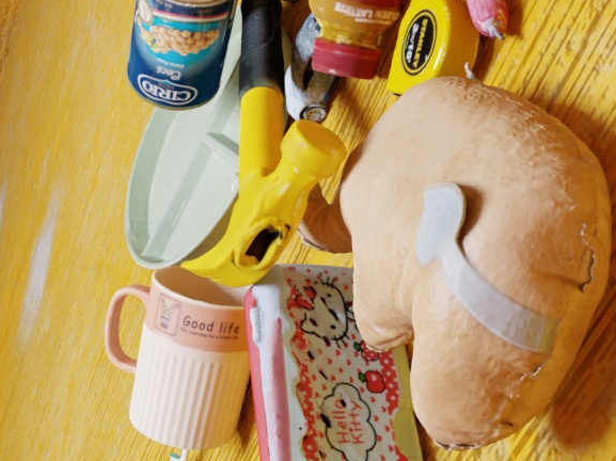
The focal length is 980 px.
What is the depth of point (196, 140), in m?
0.779
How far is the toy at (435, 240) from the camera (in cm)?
45.0
